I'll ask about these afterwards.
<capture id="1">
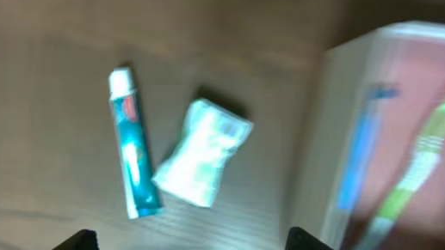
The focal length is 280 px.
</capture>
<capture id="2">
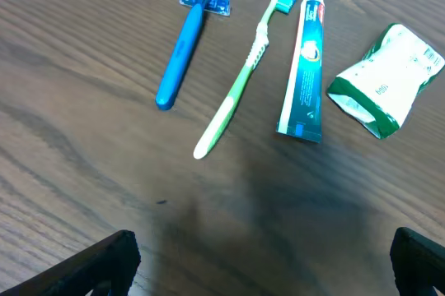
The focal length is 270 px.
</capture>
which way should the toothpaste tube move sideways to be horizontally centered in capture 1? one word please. Right.
